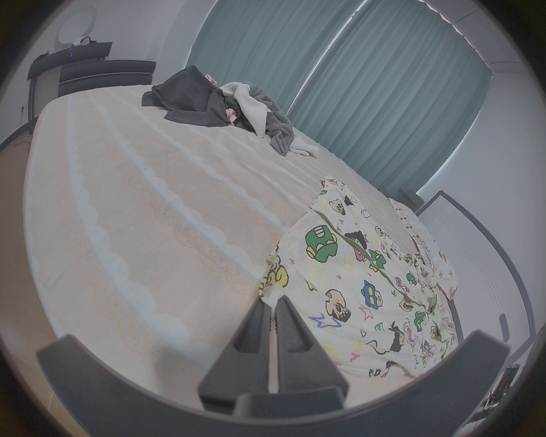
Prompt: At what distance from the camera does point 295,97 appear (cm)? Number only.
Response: 119.7

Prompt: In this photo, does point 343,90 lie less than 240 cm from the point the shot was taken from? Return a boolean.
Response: true

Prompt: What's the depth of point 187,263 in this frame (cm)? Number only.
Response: 10.1

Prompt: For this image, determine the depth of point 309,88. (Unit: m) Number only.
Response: 1.120

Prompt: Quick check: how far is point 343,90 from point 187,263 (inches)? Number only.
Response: 67.3

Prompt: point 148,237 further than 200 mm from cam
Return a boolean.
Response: false

